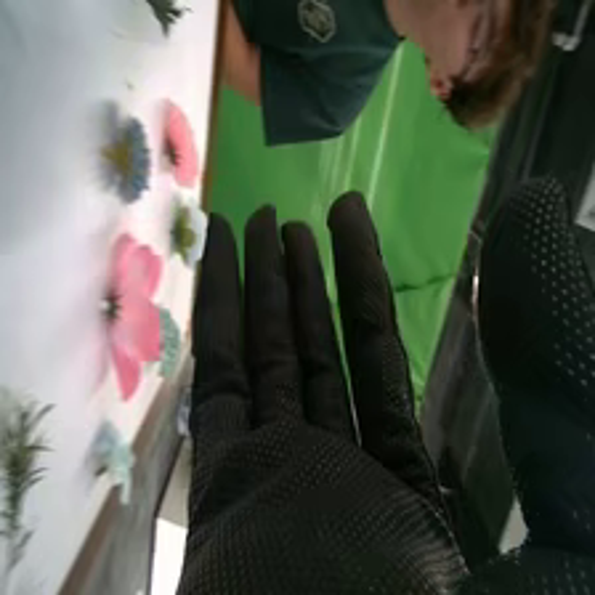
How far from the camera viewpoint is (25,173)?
14.8cm

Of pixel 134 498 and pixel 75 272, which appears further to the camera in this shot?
pixel 134 498

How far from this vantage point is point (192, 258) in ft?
1.175

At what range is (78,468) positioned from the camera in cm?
23.2

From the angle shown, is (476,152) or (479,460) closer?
(476,152)

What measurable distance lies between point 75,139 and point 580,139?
2684 mm

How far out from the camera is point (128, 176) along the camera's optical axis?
0.710 ft

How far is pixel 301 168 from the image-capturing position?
4.575ft

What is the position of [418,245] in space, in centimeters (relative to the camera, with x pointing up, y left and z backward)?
(13.5, -57.0, -144.5)

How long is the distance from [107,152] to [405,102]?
53.87 inches

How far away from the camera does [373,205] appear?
4.670 feet

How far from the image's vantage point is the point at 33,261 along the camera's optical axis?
160mm

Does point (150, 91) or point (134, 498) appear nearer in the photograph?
point (150, 91)

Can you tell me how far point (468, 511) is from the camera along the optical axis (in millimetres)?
2306

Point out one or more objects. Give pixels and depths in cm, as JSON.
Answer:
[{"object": "blue flower", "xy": [128, 160], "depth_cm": 21.4}, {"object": "pink flower", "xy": [134, 317], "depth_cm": 23.6}]

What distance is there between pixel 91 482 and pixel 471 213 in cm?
156.9

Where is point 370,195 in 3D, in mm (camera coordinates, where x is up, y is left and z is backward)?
(266, -331, -1415)

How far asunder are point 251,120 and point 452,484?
2308 mm
